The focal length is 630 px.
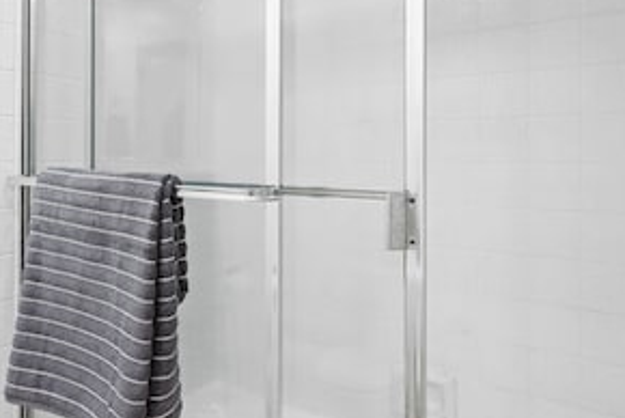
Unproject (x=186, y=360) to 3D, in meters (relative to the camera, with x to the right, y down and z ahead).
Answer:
(-0.24, 0.28, 1.20)

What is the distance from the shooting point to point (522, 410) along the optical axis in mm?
1761

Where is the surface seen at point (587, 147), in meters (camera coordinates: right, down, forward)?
(0.67, -0.16, 1.61)

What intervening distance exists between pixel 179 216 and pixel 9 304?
720mm

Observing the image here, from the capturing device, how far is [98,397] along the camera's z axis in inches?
46.7

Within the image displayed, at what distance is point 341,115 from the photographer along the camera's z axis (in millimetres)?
996

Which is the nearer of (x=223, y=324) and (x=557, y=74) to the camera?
(x=223, y=324)

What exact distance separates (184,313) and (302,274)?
283mm

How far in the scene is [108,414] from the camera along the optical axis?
1.14m

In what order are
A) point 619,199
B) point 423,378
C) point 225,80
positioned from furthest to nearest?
point 619,199
point 225,80
point 423,378

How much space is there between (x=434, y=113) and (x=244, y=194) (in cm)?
95

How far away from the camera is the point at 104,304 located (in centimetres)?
119

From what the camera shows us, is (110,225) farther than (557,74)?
No

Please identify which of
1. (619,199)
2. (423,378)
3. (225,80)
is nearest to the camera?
(423,378)

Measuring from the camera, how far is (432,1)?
1845mm

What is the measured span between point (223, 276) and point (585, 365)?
101cm

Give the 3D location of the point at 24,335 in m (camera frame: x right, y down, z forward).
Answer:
(-0.63, 0.27, 1.34)

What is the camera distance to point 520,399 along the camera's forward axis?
1.76 m

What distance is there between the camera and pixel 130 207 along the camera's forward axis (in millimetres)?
1154

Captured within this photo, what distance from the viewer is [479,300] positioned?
181 cm

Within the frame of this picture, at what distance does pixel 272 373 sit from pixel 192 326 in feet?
0.66

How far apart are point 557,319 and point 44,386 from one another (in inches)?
49.1
